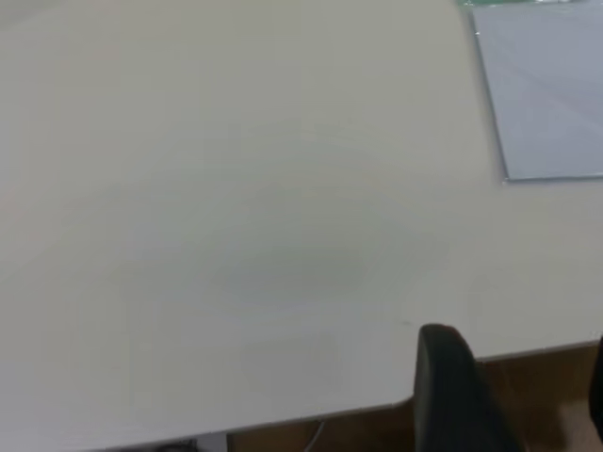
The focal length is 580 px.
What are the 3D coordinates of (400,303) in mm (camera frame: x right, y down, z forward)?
(78, 59, 482)

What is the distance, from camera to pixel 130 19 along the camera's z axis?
622mm

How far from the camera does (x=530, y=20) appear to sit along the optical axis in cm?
60.0

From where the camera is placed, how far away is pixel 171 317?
48.3cm

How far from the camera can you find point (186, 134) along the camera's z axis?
21.93 inches

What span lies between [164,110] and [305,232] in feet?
0.632

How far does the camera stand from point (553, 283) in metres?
0.486

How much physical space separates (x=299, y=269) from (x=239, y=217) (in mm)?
74

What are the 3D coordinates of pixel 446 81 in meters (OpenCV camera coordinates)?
(0.137, -0.150, 0.574)

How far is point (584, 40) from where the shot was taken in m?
0.586

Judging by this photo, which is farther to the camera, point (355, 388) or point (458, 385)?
point (355, 388)

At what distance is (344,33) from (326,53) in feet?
0.105

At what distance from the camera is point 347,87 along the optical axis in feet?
1.887

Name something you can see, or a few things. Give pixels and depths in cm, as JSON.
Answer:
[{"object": "bag", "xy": [551, 94], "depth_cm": 56.0}]

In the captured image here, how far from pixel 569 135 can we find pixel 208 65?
1.172ft

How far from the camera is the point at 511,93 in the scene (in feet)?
1.846

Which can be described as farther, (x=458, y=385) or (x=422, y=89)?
(x=422, y=89)
